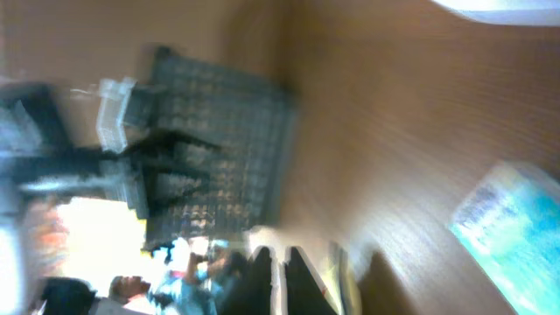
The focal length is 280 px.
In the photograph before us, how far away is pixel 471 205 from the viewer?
0.19m

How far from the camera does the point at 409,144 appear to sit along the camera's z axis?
25.4 centimetres

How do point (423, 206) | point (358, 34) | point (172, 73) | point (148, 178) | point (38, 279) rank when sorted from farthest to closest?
point (172, 73), point (38, 279), point (358, 34), point (148, 178), point (423, 206)

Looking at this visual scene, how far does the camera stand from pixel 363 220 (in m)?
0.31

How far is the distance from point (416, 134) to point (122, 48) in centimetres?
92.2

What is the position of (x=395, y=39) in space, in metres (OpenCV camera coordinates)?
(0.121, -0.119, 0.288)

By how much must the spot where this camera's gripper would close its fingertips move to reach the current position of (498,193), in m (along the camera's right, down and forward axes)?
(0.136, -0.012, 0.078)

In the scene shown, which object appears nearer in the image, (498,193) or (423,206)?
(498,193)

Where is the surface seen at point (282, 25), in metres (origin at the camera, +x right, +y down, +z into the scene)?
(0.013, -0.364, 0.787)

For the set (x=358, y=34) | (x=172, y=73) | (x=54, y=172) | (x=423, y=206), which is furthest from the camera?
(x=172, y=73)

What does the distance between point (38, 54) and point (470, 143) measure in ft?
3.55

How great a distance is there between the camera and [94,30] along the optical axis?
2.750 ft

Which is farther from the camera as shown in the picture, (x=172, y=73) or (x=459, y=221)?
(x=172, y=73)

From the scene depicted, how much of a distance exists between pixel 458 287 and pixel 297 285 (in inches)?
7.25

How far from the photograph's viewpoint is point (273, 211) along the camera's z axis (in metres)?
0.66

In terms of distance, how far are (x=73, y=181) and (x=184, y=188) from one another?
122 millimetres

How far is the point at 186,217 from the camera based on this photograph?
22.92 inches

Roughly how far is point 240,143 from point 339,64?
25.4cm

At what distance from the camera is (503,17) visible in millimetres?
179

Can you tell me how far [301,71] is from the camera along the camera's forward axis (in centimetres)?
57.9

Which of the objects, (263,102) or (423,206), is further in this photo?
(263,102)

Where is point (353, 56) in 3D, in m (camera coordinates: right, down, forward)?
(0.100, -0.132, 0.373)

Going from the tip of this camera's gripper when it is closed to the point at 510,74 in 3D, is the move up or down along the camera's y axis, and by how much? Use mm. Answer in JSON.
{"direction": "up", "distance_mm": 85}

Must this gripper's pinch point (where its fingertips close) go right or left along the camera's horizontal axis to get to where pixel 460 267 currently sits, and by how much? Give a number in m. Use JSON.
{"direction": "right", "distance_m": 0.125}

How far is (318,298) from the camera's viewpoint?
61 mm

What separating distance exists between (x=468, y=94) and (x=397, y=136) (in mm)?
77

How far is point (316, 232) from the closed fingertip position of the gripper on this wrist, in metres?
0.35
